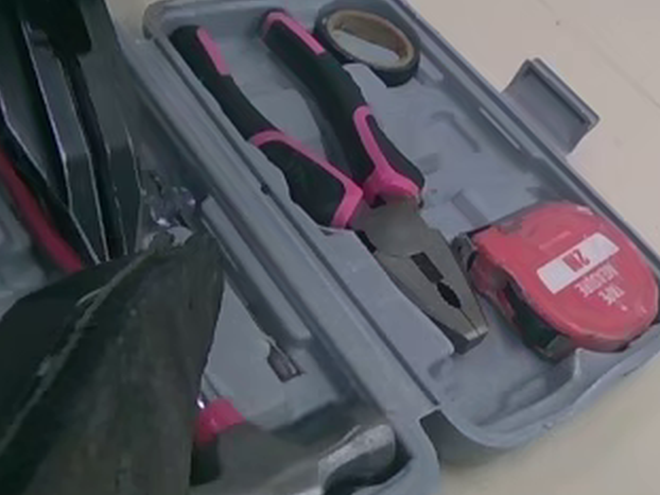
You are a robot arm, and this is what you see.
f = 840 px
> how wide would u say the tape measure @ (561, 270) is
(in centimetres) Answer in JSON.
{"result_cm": 5.6}
